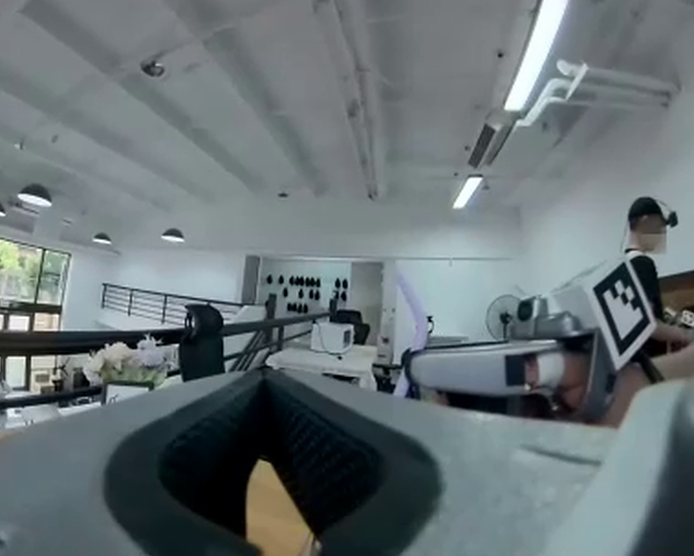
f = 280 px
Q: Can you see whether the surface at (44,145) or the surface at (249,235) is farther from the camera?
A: surface at (249,235)
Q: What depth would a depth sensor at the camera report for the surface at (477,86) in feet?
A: 8.8
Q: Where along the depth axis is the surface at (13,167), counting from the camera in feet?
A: 8.9
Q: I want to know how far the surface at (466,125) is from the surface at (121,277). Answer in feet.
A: 29.0
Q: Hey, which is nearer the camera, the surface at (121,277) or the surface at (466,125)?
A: surface at (466,125)
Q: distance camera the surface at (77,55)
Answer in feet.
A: 4.8
